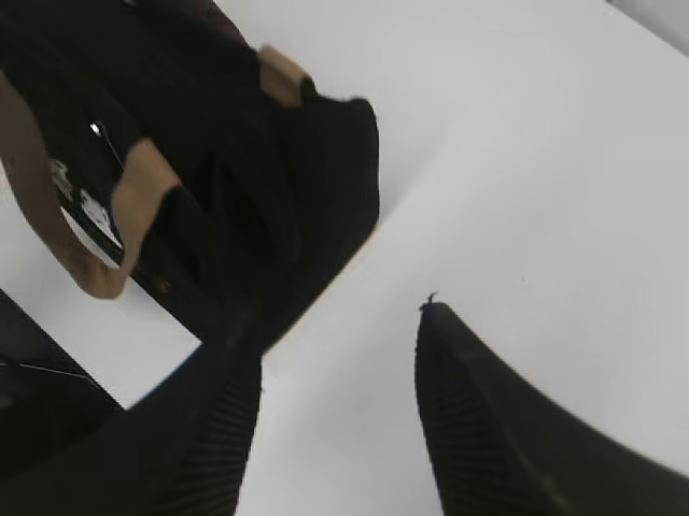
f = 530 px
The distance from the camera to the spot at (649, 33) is 517mm.
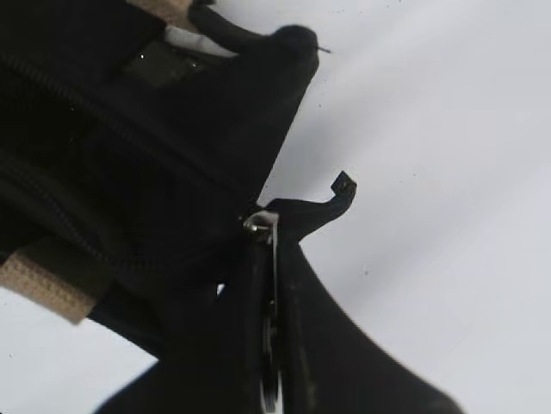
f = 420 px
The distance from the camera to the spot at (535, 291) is 328mm.
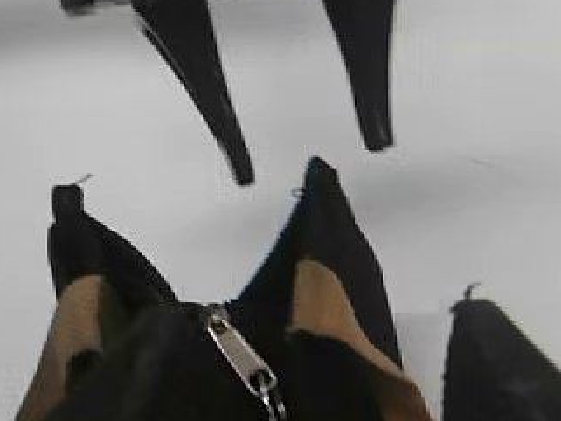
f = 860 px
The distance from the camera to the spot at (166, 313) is 114mm.
